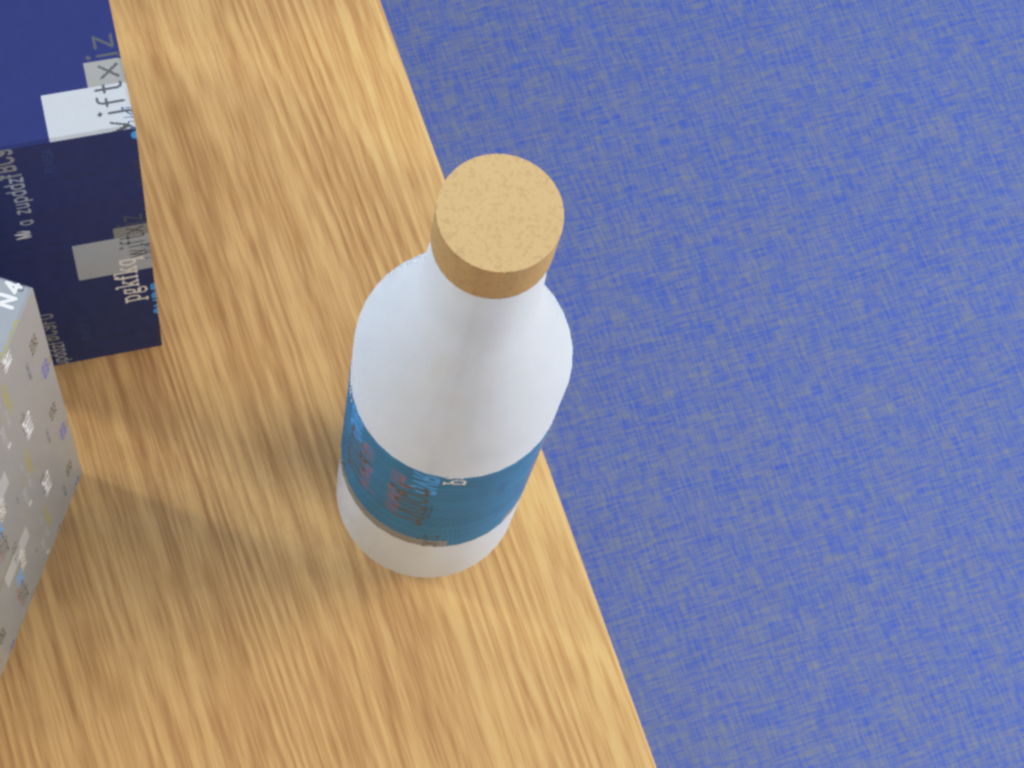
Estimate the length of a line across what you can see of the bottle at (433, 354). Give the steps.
True span ~ 5.9 cm
Edge pixels: (357, 323), (558, 405)
Apparent span = sqrt((558 - 357)**2 + (405 - 323)**2) = 217 px
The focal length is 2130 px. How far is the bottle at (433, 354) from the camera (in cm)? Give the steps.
Distance = focal length * true span / apparent span = 2130 * 5.9 / 217 = 57.9 cm
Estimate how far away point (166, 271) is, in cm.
72.7
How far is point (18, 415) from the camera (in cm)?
57.8
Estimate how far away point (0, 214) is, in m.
0.590
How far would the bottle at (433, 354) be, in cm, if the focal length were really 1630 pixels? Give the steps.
Distance = focal length * true span / apparent span = 1630 * 5.9 / 217 = 44.3 cm
